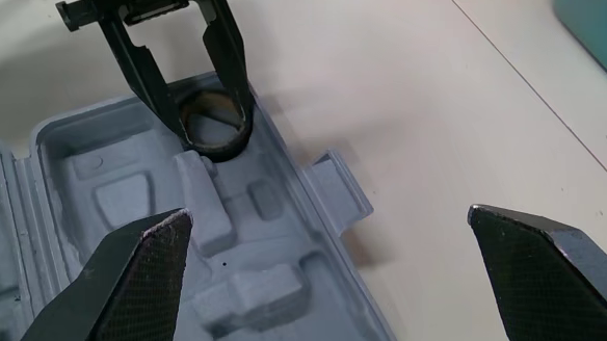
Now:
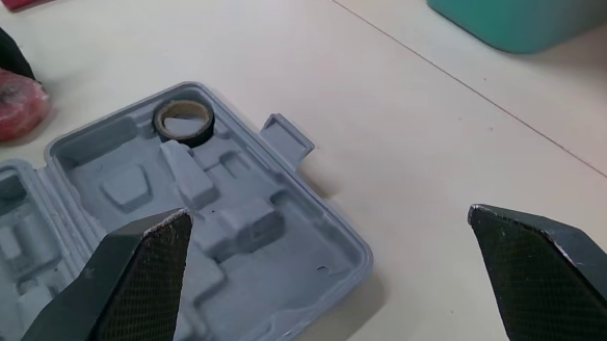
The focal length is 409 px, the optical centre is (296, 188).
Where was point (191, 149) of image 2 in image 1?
[214, 165]
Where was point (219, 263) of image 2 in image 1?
[217, 339]
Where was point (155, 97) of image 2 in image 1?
[183, 83]
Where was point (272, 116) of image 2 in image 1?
[326, 153]
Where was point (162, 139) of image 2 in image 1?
[181, 144]
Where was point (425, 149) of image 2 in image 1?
hidden
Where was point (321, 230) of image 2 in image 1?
[355, 323]
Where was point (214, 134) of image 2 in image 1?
[247, 151]
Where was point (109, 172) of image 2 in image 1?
[108, 174]
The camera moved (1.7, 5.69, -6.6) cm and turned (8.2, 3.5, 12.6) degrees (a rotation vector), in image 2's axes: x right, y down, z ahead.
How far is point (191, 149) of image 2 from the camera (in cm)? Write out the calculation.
Same point in image 1: (214, 165)
Lens distortion: small
Corrected for the turn = (214, 165) rotated by (-8.2, -3.5, -12.6) degrees = (191, 245)
Disparity in y = 245 − 149 = 96 px
Pixels from centre = 245 − 188 = 57 px
Depth = (focal length × move down − pixels from centre × move ahead) ÷ disparity = (409 × 5.69 − 57 × (-6.6)) ÷ 96 = (2327.21 − (-376.2)) ÷ 96 = 2703.41 ÷ 96 = 28.2 cm
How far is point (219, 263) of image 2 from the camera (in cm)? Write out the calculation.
Same point in image 1: (217, 339)
Lens distortion: small
Corrected for the turn = (217, 339) rotated by (-8.2, -3.5, -12.6) degrees = (229, 430)
Disparity in y = 430 − 263 = 167 px
Pixels from centre = 430 − 188 = 242 px
Depth = (focal length × move down − pixels from centre × move ahead) ÷ disparity = (409 × 5.69 − 242 × (-6.6)) ÷ 167 = (2327.21 − (-1597.2)) ÷ 167 = 3924.41 ÷ 167 = 23.5 cm
